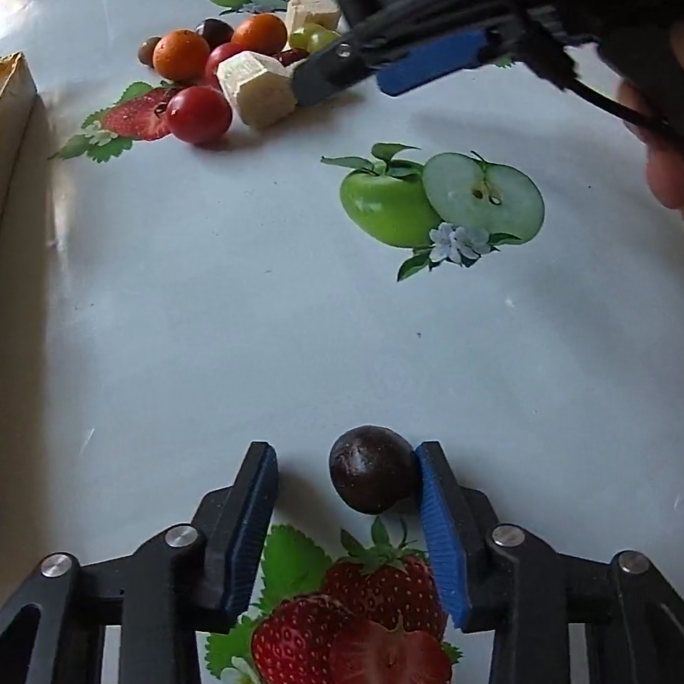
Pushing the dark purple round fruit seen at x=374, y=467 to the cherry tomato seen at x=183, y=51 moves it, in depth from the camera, farther
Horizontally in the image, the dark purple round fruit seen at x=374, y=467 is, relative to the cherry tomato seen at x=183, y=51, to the right.
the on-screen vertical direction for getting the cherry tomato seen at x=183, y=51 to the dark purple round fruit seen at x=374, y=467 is down
